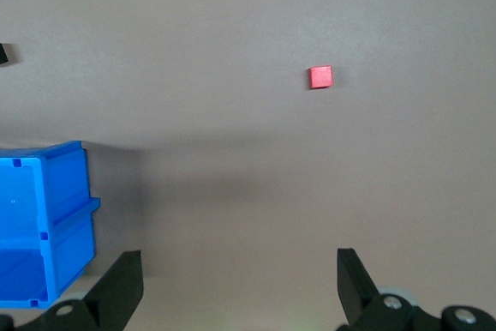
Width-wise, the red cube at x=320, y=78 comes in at 4 centimetres.
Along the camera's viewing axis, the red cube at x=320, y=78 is 56 centimetres out.
